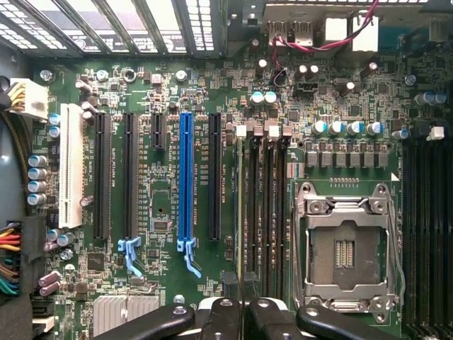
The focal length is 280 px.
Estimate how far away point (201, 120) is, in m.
0.208
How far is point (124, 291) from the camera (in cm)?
20.6
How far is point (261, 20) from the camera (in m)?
0.184
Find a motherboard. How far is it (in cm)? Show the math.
Position in the image: (217, 177)
Endpoints: (31, 194), (403, 193)
Size in pixels = sqrt((403 - 31)^2 + (194 - 193)^2) = 372 px
Real size: about 27.4 cm
Distance = focal length * real size / size in pixels = 280 * 27.4 / 372 = 20.6 cm
